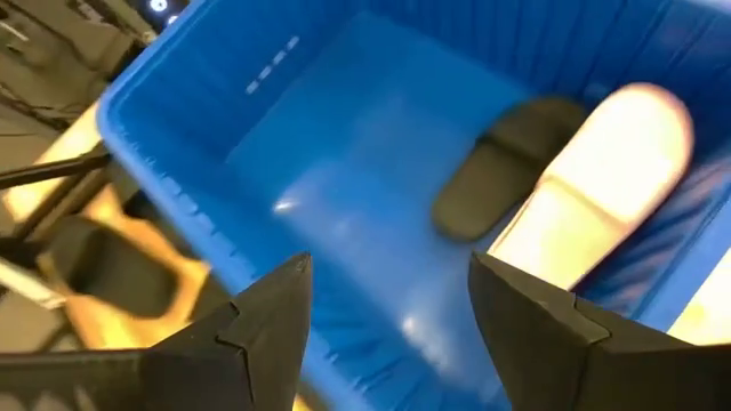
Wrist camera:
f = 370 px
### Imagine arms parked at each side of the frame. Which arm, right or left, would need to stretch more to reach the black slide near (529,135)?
left

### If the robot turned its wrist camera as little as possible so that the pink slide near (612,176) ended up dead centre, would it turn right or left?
right

